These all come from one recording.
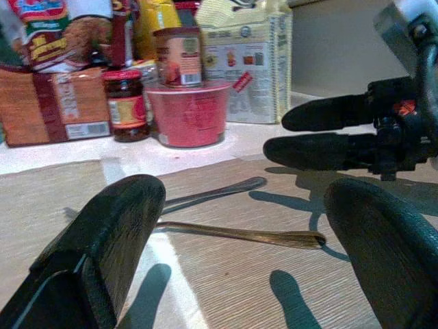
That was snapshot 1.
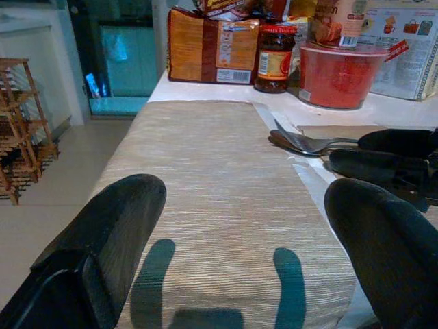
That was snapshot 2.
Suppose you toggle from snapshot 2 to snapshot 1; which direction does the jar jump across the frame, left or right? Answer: Left.
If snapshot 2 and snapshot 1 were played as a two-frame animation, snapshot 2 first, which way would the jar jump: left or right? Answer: Left.
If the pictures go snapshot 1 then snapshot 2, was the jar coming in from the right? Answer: No.
